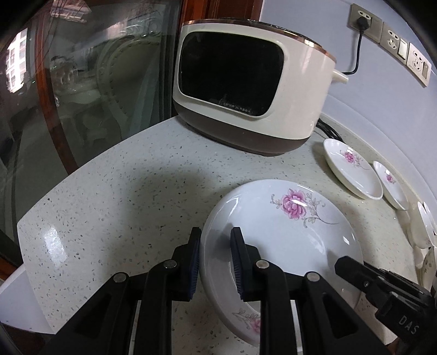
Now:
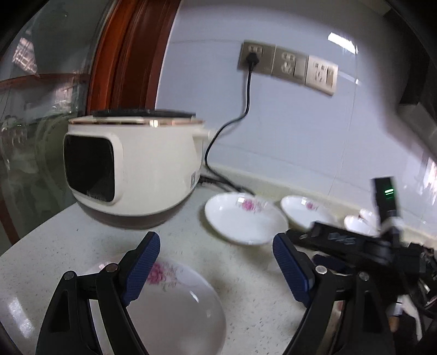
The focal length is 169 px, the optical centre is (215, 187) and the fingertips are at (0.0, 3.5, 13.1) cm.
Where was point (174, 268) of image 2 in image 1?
[317, 201]
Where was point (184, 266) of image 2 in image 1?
[327, 201]
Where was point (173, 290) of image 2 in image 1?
[313, 226]
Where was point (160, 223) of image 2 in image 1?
[283, 153]
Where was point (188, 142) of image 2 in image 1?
[330, 75]
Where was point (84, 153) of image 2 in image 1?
[225, 53]
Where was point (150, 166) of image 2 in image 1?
[309, 88]
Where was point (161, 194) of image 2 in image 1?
[308, 121]
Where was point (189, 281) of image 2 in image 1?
[330, 217]
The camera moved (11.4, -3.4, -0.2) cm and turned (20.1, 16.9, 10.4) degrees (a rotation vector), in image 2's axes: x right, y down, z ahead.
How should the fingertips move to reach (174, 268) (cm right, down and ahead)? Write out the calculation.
Same point in image 1: (317, 201)
Lens distortion: too large to triangulate
Depth by eye ≈ 16.8 cm
Right of the camera ≈ -4.6 cm
Down from the camera ≈ 9.0 cm
Offset = (right, down, depth) - fingertips = (-4.6, 9.0, 16.8) - (0.0, 3.5, 13.1) = (-4.6, 5.5, 3.7) cm
Between the fingers? no
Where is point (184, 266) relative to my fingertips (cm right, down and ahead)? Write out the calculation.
Same point in image 1: (327, 201)
Lens distortion: too large to triangulate
Depth by eye ≈ 16.7 cm
Right of the camera ≈ -3.4 cm
Down from the camera ≈ 8.7 cm
Offset = (right, down, depth) - fingertips = (-3.4, 8.7, 16.7) - (0.0, 3.5, 13.1) = (-3.4, 5.2, 3.6) cm
Between the fingers? no
